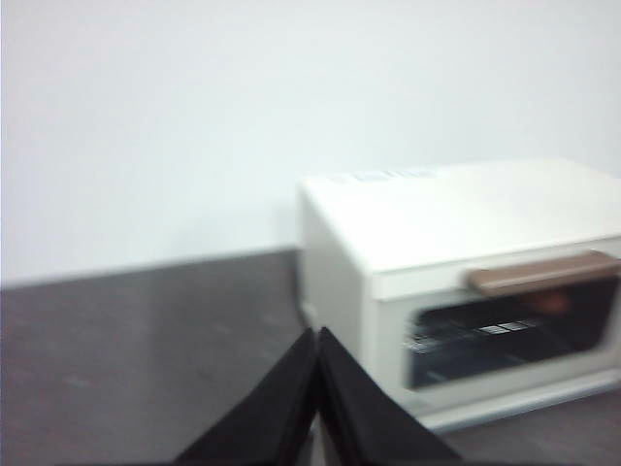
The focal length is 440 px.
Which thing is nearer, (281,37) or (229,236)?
(281,37)

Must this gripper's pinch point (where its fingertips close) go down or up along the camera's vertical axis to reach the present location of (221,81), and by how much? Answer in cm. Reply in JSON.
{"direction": "up", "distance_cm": 24.9}

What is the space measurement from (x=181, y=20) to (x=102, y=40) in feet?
0.35

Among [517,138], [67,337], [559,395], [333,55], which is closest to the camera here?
[559,395]

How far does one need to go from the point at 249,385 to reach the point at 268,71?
43.5 centimetres

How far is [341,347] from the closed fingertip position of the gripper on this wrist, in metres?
0.02

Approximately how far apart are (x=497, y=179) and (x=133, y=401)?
469 mm

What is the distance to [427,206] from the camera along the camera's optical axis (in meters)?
0.43

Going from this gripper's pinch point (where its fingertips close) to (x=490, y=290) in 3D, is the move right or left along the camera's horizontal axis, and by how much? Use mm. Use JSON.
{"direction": "right", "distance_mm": 126}

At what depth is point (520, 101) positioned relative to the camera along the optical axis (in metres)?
0.77

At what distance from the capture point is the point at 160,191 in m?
0.68

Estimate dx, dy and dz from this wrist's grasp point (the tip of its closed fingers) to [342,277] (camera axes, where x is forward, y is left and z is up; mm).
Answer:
(252, -19, -8)

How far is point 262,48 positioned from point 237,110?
0.309ft

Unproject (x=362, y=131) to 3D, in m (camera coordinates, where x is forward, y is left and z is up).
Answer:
(0.722, -0.073, 0.167)

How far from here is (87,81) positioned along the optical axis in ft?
1.94

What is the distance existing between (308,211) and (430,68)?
38.6 cm

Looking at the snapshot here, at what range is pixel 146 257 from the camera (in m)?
0.72

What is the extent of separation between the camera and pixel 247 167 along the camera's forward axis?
69.9cm

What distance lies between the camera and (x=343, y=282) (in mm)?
374

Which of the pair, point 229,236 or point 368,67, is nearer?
point 368,67

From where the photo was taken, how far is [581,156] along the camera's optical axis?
0.87m

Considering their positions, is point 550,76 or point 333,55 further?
point 550,76

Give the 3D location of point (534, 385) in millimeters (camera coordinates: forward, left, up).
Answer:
(447, -218, -154)

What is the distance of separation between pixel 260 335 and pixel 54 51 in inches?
17.77

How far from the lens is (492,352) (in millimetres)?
407

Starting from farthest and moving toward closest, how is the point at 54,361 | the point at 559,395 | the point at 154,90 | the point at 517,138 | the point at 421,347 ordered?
the point at 517,138 → the point at 154,90 → the point at 54,361 → the point at 559,395 → the point at 421,347

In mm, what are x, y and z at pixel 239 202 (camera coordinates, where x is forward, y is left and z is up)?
(721, 129, 51)
